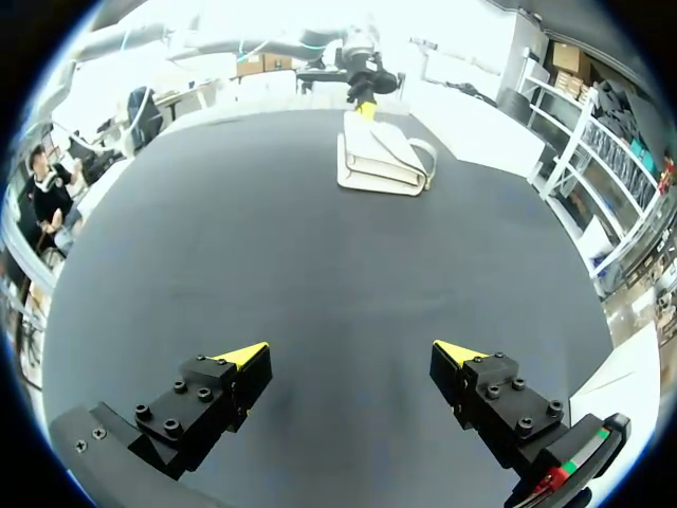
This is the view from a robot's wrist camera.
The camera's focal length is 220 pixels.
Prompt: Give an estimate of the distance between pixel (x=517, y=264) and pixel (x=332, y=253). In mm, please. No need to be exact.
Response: about 297 millimetres

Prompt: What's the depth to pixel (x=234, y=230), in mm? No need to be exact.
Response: about 272 millimetres

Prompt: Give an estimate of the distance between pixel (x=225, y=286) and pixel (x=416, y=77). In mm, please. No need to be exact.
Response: about 2212 millimetres

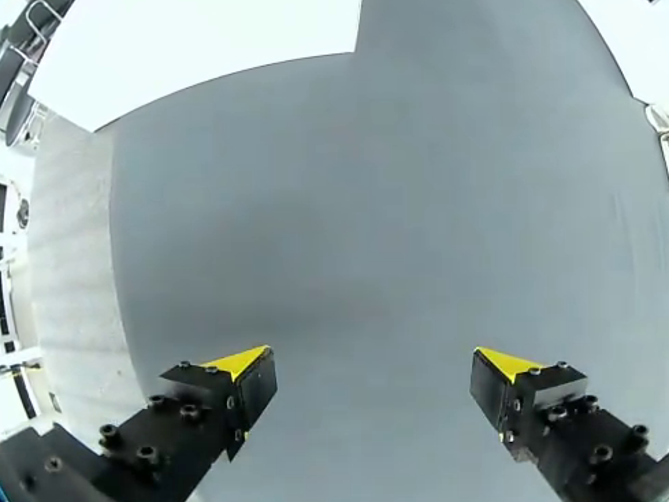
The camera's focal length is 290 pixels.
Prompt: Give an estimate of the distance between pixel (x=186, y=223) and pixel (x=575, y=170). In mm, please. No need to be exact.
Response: about 472 millimetres

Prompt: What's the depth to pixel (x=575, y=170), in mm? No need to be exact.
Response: about 271 millimetres

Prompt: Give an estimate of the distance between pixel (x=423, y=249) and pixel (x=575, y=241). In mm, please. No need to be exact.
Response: about 209 millimetres

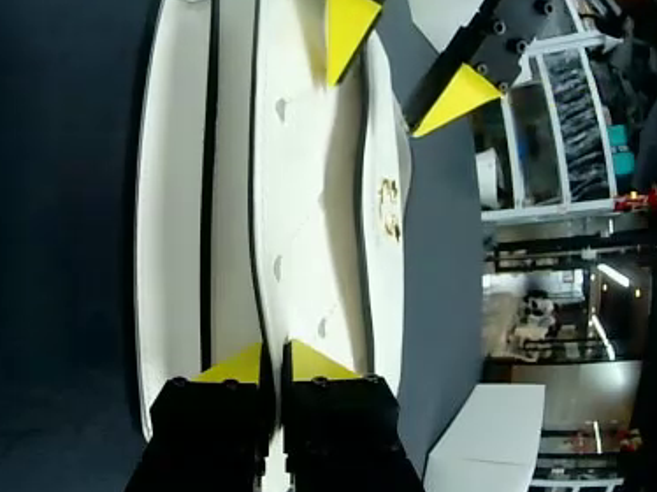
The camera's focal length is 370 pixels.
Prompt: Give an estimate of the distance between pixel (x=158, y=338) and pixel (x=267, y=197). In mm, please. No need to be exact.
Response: about 70 millimetres

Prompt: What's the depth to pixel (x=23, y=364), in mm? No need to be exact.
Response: about 86 millimetres

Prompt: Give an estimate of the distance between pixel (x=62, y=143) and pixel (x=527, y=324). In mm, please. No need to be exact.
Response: about 3898 millimetres

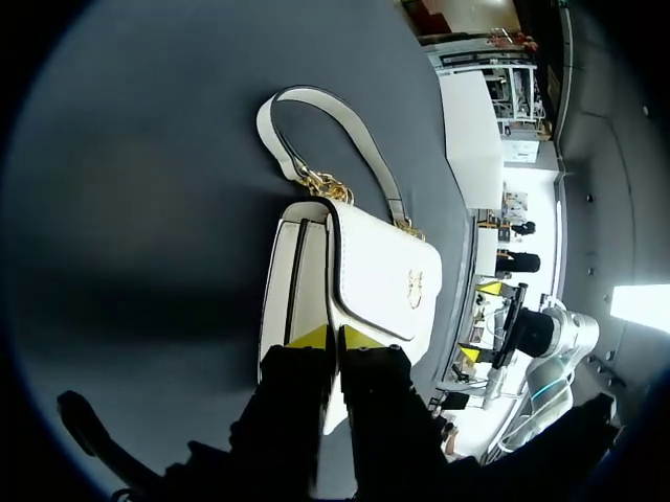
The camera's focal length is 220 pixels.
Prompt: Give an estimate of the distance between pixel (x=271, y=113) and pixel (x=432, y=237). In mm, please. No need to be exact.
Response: about 372 millimetres

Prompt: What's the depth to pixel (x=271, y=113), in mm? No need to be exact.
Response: about 112 millimetres

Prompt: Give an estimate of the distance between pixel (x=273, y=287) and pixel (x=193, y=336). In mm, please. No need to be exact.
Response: about 61 millimetres

